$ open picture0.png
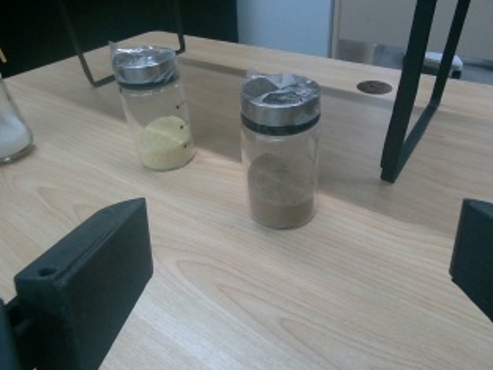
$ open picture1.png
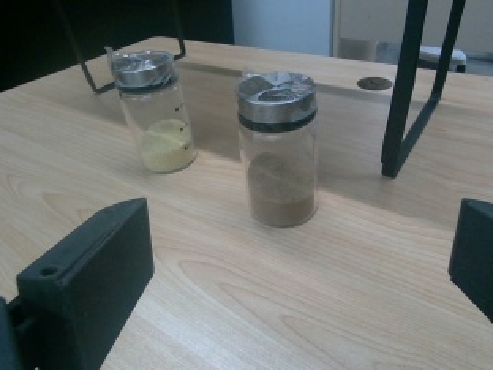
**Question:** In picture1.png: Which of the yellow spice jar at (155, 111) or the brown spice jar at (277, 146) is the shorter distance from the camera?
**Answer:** the brown spice jar

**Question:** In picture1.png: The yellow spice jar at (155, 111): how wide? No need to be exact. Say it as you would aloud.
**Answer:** seven centimetres

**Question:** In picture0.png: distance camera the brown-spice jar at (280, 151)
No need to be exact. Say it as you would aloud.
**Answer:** twenty-eight centimetres

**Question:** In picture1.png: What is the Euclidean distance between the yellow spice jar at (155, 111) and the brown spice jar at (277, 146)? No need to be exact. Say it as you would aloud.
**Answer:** sixteen centimetres

